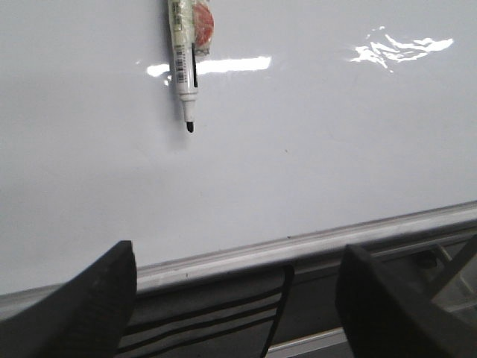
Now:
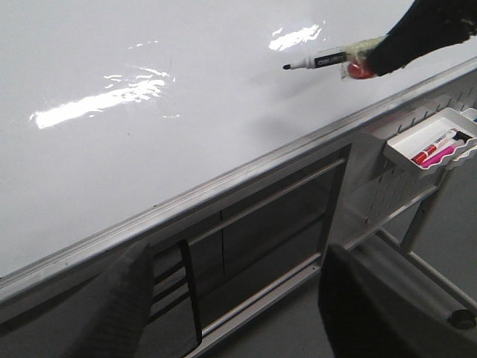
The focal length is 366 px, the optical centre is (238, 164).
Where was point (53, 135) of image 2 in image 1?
[214, 135]
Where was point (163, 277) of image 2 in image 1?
[258, 298]
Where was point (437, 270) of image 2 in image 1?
out of view
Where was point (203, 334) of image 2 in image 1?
[268, 351]
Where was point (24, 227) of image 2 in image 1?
[159, 226]
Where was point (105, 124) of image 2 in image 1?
[267, 136]
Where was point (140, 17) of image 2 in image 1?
[343, 20]
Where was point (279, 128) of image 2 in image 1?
[453, 184]
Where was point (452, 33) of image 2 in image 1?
moved
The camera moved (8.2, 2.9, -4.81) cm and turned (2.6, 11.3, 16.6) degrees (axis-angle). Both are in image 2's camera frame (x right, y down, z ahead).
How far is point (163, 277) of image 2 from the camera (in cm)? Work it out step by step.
Same point in image 1: (258, 298)
Lens distortion: small
With the camera's turn undone = (258, 298) rotated by (-2.6, -11.3, -16.6) degrees = (227, 316)
Parallax in x = 227 - 163 = 64 px
Pixels from centre = 227 - 238 = -11 px
Depth = (focal length × move right - pixels from centre × move ahead) / parallax = (366 × 8.2 - (-11) × (-4.81)) / 64 = (3001.2 - 52.91) / 64 = 2948.29 / 64 = 46.1 cm
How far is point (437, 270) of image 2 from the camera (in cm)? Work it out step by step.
Same point in image 1: out of view, so can't triangulate
Depth ≈ 126.1 cm
